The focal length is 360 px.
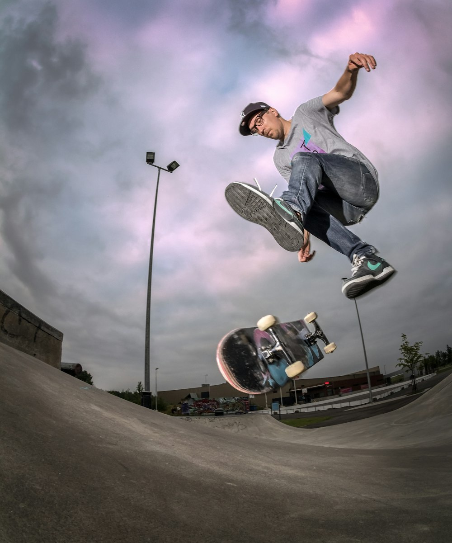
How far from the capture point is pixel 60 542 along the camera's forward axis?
1261 mm

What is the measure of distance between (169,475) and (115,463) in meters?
0.32

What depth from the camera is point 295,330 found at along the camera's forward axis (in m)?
2.95

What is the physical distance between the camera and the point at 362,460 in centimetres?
364

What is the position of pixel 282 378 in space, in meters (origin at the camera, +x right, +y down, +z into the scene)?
(0.44, 0.84, 2.80)

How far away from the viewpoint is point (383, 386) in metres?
49.1

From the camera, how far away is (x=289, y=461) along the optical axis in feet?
10.7

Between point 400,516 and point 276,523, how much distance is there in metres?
0.68

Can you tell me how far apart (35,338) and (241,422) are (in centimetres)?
964

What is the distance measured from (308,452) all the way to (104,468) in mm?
2776

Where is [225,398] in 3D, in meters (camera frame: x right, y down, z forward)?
(-0.10, 17.81, 50.03)

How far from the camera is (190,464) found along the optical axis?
250cm

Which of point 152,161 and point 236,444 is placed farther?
point 152,161

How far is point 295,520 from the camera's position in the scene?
1.73m

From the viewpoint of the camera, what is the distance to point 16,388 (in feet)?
9.75

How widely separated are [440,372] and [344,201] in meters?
47.1

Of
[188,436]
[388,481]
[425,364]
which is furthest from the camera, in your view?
[425,364]

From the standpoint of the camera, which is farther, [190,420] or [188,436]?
[190,420]

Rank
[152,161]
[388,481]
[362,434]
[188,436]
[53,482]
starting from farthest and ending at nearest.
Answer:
[362,434], [152,161], [188,436], [388,481], [53,482]

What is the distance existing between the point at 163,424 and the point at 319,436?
29.0 ft

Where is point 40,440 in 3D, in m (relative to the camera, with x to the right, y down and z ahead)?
(-1.09, 0.99, 2.10)

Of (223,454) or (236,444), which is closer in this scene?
(223,454)

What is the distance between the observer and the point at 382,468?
3102 mm
